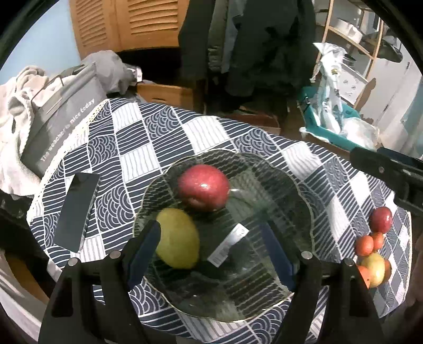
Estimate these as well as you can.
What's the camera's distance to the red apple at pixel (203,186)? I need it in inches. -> Roughly 8.4 inches.
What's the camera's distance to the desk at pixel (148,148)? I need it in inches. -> Roughly 11.9 inches.
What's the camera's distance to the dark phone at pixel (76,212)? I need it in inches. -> Roughly 8.6 inches.
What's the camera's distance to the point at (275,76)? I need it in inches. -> Roughly 18.5 inches.
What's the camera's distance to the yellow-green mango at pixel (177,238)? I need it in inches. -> Roughly 7.1 inches.
